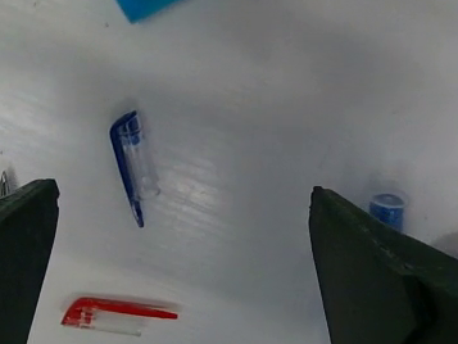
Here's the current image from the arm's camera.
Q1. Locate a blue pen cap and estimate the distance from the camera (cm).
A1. <130, 167>, 20 cm

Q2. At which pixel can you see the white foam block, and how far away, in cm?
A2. white foam block not visible

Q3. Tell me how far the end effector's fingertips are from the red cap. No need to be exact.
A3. about 11 cm

